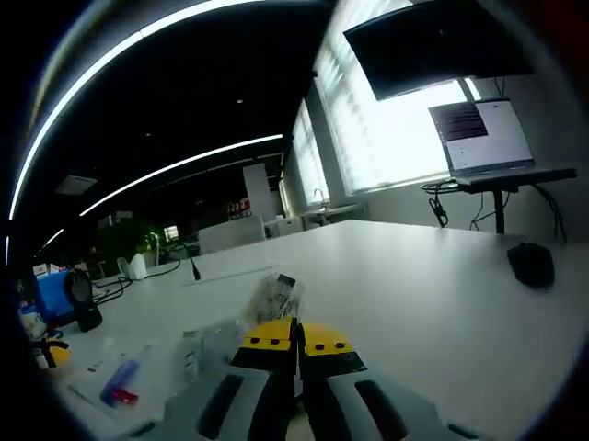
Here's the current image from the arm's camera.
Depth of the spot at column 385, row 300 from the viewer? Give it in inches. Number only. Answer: 8.1
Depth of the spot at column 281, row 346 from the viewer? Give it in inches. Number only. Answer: 2.9
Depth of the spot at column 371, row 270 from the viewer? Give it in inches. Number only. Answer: 12.0
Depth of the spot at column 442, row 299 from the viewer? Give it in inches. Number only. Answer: 6.5
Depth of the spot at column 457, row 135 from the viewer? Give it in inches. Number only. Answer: 15.1
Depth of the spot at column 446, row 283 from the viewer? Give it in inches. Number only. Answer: 7.5
